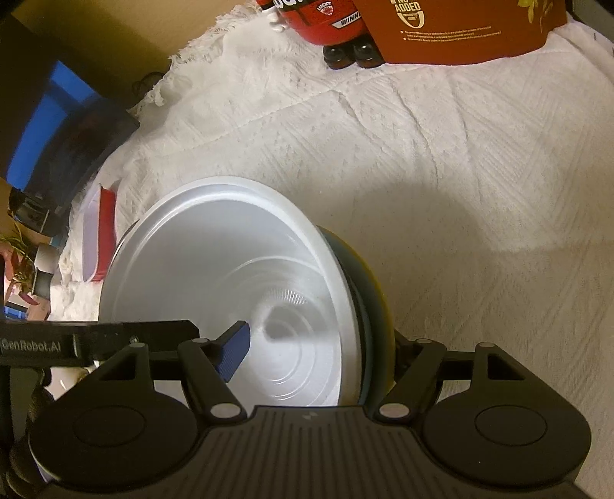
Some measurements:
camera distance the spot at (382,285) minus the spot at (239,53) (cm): -13
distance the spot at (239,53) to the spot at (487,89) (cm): 32
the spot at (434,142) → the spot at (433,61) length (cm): 11
